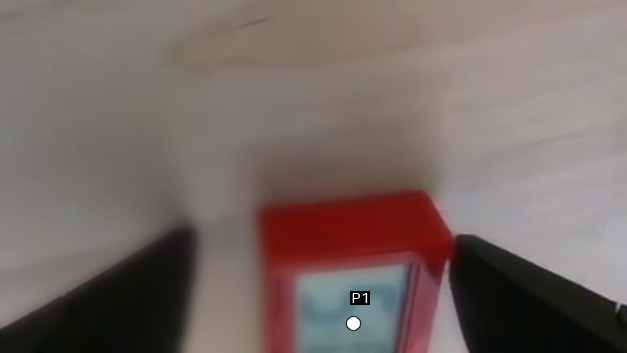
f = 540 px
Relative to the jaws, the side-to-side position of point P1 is 0.7 cm right.
